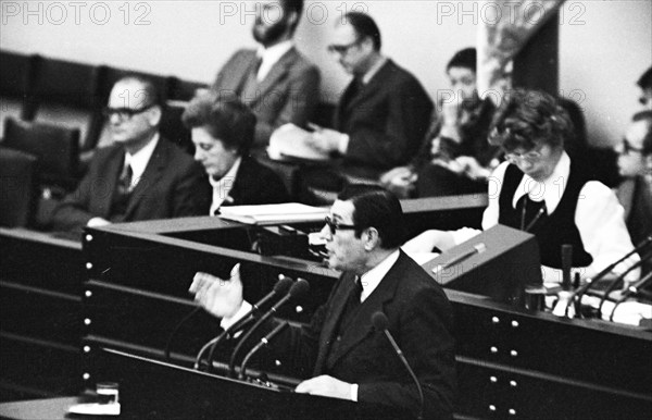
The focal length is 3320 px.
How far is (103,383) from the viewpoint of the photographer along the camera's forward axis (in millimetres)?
8883

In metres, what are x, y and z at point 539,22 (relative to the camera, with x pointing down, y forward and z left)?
(-0.87, 15.37, -0.99)

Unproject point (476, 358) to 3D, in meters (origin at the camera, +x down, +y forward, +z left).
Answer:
(0.46, 10.37, -0.47)

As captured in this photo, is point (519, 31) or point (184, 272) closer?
point (184, 272)

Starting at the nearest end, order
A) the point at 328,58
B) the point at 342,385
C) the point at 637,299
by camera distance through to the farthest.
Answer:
the point at 342,385
the point at 637,299
the point at 328,58

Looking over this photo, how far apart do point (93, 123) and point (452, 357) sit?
38.8 ft

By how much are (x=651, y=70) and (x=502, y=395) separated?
190 inches

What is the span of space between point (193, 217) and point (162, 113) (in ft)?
12.2

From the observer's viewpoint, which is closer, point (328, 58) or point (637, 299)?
point (637, 299)

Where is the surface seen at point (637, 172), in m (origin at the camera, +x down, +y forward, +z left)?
(-0.15, 13.23, -1.24)

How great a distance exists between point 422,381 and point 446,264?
6.00ft

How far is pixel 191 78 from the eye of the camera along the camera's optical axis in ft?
68.0

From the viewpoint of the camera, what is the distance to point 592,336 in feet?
32.3

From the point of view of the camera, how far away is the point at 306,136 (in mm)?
16047

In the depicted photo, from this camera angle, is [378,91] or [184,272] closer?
[184,272]

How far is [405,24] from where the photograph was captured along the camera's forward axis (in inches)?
717

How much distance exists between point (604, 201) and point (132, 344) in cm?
181

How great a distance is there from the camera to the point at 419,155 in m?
15.6

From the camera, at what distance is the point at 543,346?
10055 millimetres

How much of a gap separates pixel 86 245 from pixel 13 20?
36.1 feet

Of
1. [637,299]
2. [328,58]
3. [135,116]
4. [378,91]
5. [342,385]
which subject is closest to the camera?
[342,385]

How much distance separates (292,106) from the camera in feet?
55.7

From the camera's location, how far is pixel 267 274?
11.0 m
